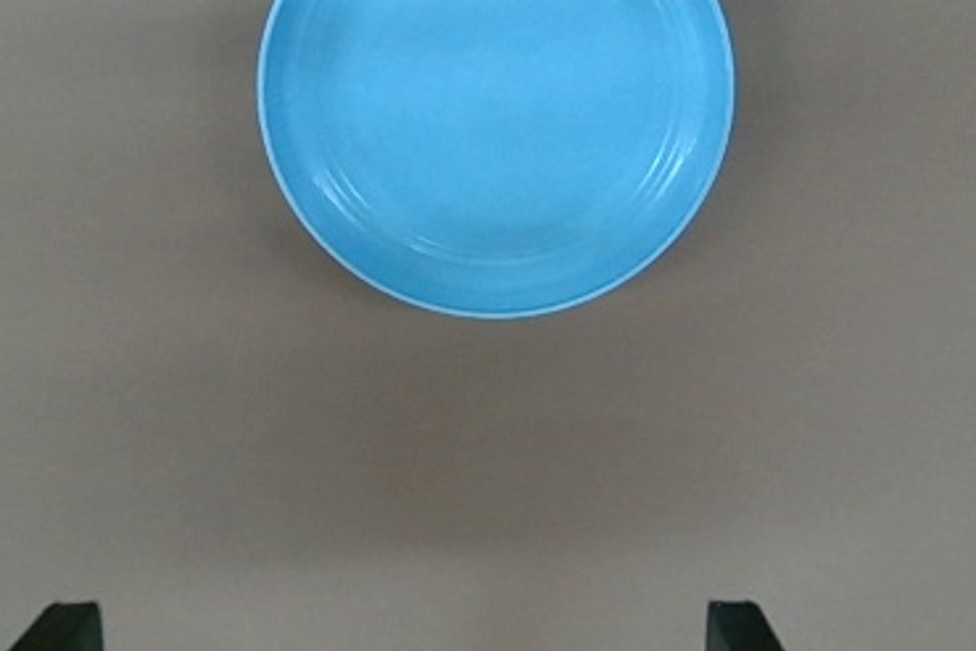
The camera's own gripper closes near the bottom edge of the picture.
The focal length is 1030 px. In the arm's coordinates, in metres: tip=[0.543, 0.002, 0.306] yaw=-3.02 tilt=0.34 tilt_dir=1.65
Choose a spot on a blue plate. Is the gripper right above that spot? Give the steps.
Blue plate: at (497, 85)
Going straight down, the gripper lands at: (454, 91)
Gap right in the image ~ 0.018 m
Gap up in the image ~ 0.002 m
Image right, in the arm's axes = (cos(yaw), sin(yaw)) = (cos(-3.02), sin(-3.02)) = (-0.993, -0.121)
Image up, in the arm's axes = (-sin(yaw), cos(yaw)) = (0.121, -0.993)
Move = gap right * image right + gap up * image up = 0.018 * (-0.993, -0.121) + 0.002 * (0.121, -0.993) = (-0.018, -0.004) m
Target = tip + move = (0.543, 0.002) + (-0.018, -0.004) = (0.525, -0.002) m
Distance to move = sqrt((-0.018)**2 + (-0.004)**2) = 0.018 m
Lined up (within 0.02 m)? 0.018 < 0.02, so yes
